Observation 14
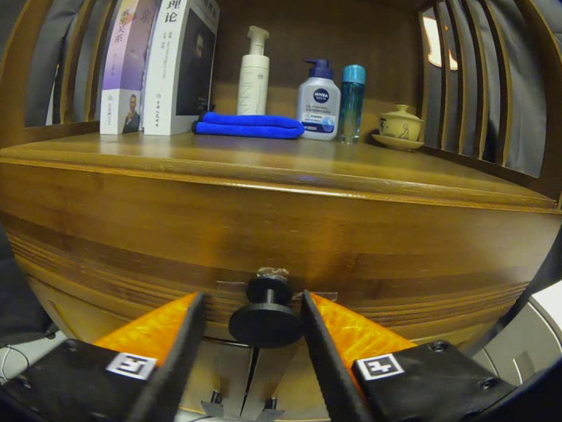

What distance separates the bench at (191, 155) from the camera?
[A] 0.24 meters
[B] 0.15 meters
B
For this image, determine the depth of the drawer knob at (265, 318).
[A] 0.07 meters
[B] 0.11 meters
B
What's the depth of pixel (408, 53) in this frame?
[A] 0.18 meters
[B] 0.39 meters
B
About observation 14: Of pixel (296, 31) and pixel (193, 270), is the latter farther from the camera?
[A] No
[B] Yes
A
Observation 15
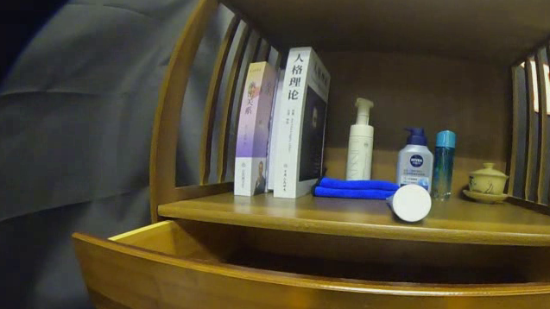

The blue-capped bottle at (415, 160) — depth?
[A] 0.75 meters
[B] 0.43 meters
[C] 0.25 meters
B
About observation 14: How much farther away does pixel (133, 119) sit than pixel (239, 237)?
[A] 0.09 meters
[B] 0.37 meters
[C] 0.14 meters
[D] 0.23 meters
C
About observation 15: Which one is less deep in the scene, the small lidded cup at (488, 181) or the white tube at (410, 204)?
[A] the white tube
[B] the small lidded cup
A
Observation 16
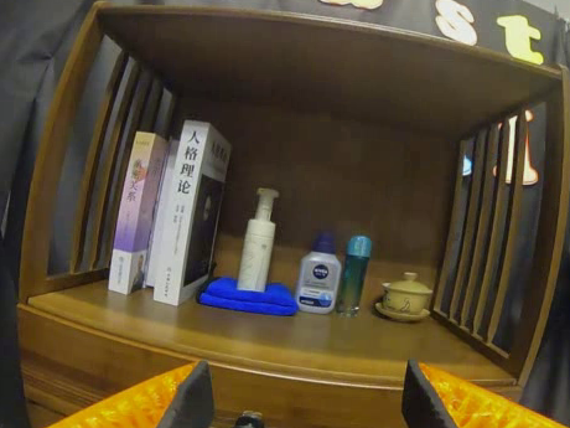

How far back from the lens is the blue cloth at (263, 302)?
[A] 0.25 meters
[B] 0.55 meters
B
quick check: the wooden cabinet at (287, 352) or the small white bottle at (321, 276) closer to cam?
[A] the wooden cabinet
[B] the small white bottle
A
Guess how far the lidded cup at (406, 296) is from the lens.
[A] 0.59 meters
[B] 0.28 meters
A
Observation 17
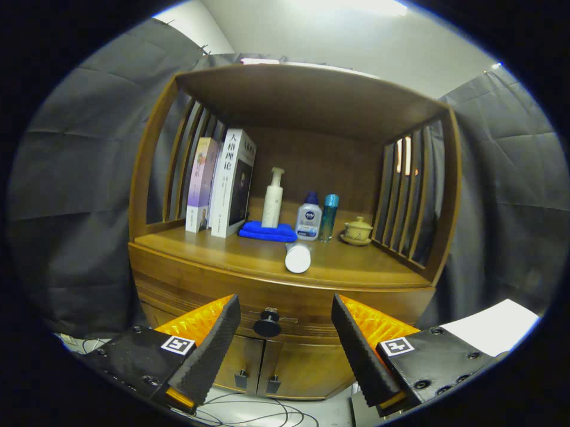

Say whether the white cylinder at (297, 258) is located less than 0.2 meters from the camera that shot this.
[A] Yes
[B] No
B
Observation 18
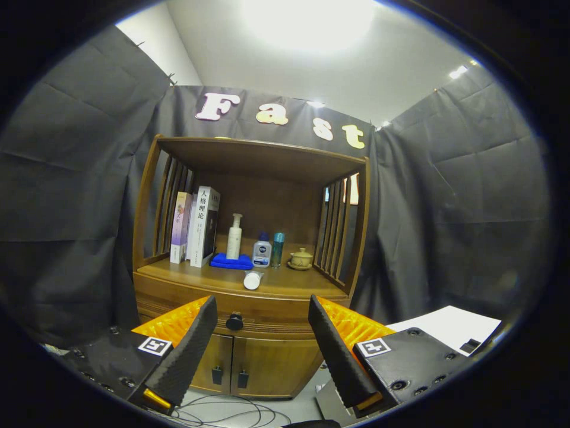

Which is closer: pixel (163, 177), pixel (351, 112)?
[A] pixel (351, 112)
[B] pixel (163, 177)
B
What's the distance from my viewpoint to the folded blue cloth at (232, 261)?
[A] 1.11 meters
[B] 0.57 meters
B
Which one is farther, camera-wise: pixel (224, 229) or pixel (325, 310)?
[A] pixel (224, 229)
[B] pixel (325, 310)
A
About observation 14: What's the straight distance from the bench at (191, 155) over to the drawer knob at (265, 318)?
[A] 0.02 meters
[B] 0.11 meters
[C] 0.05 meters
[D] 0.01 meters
B
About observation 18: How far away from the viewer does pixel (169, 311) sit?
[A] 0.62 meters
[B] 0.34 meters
B
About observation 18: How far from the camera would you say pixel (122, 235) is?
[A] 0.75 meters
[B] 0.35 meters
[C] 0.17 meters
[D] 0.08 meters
A
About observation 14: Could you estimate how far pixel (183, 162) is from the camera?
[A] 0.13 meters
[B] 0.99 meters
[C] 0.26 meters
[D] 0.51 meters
A
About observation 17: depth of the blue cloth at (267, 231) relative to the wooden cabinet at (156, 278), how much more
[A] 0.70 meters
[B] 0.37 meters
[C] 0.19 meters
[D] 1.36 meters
C
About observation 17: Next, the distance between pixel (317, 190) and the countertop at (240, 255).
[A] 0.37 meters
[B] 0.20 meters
A
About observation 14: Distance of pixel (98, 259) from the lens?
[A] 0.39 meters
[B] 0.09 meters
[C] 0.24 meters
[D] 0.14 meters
D
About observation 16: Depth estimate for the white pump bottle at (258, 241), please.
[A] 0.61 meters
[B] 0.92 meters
A
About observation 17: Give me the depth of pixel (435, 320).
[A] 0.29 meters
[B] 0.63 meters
B
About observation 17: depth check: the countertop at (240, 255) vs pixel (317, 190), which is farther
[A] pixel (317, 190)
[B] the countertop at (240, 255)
A
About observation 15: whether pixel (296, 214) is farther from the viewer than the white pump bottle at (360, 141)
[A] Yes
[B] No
B
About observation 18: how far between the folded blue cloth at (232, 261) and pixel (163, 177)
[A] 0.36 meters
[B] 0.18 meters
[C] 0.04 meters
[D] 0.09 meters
A
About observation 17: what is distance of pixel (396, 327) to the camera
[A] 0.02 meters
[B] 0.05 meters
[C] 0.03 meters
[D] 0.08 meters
D
